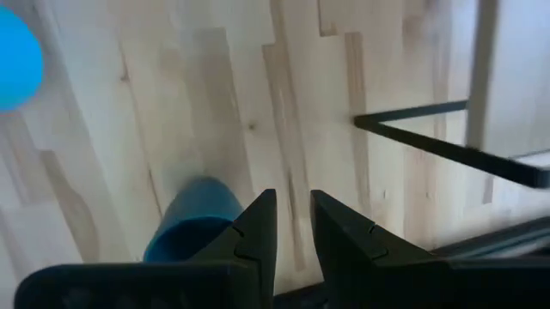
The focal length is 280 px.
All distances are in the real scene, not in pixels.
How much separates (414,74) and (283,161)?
16.8 centimetres

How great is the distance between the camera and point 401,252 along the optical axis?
0.205 ft

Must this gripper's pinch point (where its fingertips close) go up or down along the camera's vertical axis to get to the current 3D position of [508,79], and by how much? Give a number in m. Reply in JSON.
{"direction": "up", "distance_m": 0.058}

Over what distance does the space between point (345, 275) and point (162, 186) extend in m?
0.233

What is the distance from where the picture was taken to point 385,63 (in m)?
0.285

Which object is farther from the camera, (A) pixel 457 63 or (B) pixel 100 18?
(A) pixel 457 63

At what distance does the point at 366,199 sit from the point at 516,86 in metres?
0.198

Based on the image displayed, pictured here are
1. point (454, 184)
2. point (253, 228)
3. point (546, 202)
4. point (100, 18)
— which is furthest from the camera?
point (546, 202)

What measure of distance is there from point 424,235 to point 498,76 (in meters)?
0.268

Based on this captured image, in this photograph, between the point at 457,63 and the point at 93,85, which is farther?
the point at 457,63

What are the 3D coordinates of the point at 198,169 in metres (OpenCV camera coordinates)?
(-0.074, 0.015, 0.274)

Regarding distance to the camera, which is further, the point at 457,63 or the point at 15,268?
the point at 457,63

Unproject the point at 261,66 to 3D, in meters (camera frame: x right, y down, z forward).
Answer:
(-0.012, -0.082, 0.261)

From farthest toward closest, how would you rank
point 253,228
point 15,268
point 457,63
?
point 457,63, point 15,268, point 253,228

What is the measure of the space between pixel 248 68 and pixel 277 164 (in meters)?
0.099

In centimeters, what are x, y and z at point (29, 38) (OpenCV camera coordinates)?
(-18.1, -8.6, 20.5)

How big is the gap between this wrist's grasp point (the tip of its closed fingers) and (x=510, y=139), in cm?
13.5

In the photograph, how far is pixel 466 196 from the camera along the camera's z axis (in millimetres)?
355

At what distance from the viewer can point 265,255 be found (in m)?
0.061

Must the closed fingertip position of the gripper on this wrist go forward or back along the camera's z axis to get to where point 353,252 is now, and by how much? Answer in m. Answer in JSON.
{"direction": "back", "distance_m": 0.039}

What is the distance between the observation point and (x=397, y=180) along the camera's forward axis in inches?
12.83

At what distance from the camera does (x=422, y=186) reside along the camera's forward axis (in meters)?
0.336

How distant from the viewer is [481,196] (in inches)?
14.20

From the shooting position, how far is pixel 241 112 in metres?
0.268

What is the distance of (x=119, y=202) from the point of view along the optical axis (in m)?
0.266

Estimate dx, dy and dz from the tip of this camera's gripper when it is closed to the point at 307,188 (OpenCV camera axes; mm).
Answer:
(25, 19, 195)

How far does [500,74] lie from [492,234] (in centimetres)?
33.2
